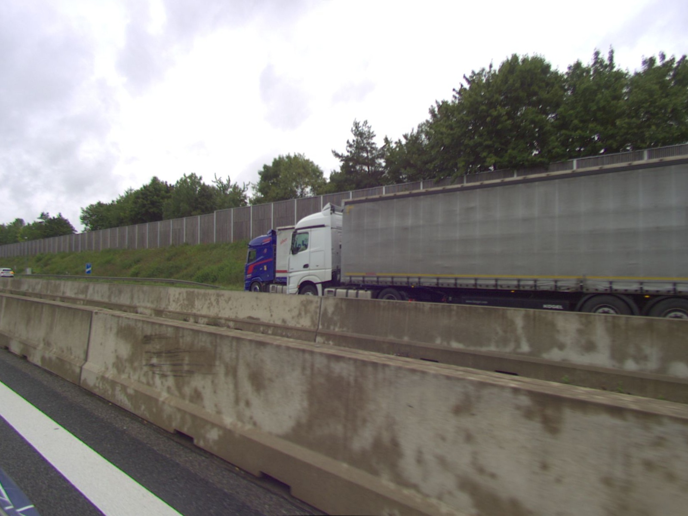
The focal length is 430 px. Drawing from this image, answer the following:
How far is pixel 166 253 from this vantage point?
200ft

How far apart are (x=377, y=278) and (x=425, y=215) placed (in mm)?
2814

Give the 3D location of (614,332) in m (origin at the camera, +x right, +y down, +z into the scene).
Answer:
(3.18, 0.85, 5.15)

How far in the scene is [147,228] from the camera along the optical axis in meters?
71.0

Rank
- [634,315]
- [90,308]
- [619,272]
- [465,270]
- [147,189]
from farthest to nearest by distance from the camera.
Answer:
[147,189] > [90,308] > [465,270] > [619,272] > [634,315]

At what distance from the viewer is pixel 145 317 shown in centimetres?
1195

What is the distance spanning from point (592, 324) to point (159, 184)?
7986cm

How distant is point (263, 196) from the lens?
178 feet

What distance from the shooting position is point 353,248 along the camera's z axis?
14831 mm

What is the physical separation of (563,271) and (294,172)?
41907 millimetres

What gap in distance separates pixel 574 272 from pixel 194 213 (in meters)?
60.2

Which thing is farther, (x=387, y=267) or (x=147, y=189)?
(x=147, y=189)

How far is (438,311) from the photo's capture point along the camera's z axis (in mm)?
6556

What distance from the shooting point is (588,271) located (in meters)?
10.3

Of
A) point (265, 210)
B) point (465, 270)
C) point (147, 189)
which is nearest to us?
point (465, 270)

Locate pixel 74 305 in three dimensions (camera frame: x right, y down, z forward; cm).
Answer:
(-981, 167, 1531)

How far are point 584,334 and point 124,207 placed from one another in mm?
84164

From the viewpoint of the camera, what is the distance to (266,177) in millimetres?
56063

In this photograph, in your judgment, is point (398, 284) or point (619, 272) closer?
point (619, 272)

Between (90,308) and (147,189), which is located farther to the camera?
(147,189)

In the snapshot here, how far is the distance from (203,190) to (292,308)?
61.9m

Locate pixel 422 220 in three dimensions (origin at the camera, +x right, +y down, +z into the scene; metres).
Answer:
(2.39, -1.12, 13.10)

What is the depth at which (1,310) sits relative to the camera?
26.5 feet
